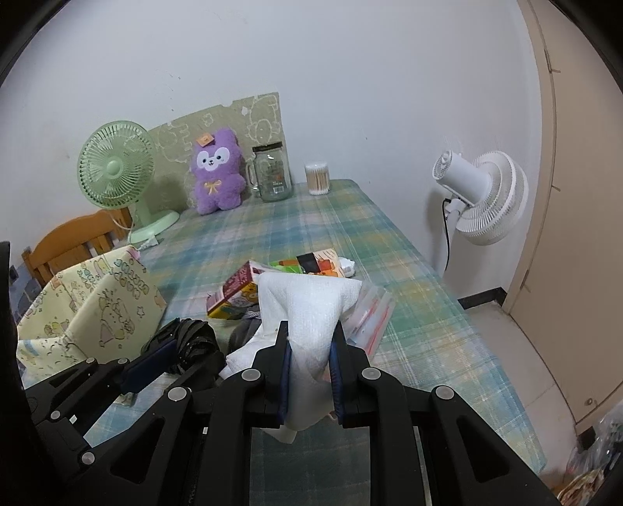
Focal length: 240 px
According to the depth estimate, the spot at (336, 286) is 11.6 centimetres from the camera.
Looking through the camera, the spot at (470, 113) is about 53.3 centimetres away.
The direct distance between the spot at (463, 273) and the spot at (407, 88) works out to 80.1 centimetres.
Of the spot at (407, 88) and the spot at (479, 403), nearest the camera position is the spot at (479, 403).
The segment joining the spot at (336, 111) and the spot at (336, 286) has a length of 61.4 centimetres.
